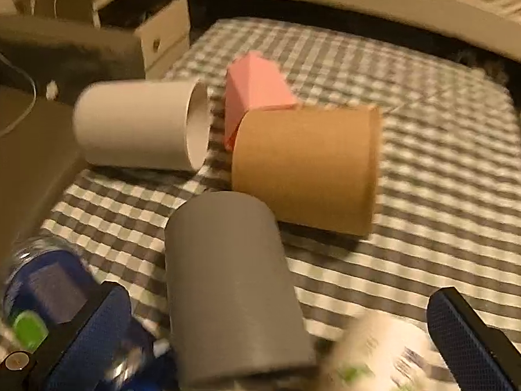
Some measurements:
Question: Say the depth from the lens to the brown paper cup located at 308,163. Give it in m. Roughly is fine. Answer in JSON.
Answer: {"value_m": 0.20}

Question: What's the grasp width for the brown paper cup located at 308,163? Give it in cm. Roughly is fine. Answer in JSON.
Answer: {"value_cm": 8}

